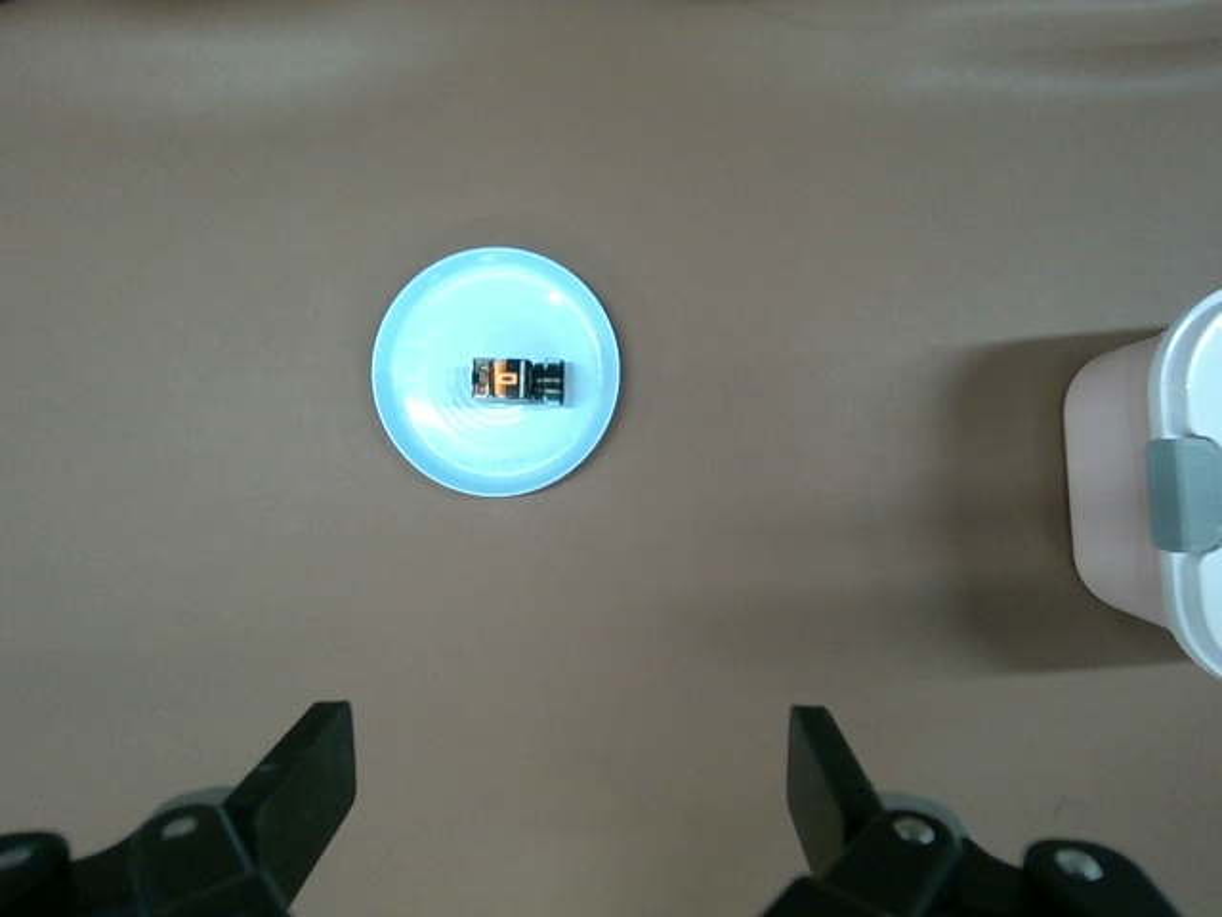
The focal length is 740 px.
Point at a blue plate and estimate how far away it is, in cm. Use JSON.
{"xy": [485, 300], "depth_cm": 56.3}
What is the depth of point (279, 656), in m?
0.573
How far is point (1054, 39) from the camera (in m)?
0.564
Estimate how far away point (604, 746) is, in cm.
57.4
